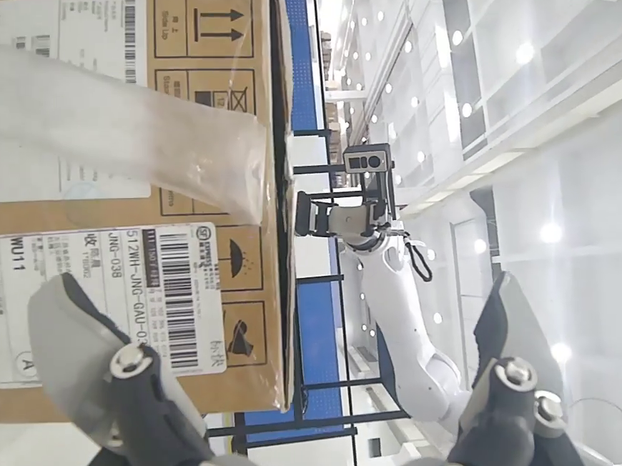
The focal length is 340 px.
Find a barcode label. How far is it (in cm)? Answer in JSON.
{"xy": [174, 243], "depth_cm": 16.4}
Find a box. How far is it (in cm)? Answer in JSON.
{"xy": [194, 26], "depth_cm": 16.0}
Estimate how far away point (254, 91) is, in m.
0.165
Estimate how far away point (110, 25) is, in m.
0.156
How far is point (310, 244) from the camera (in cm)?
331.9
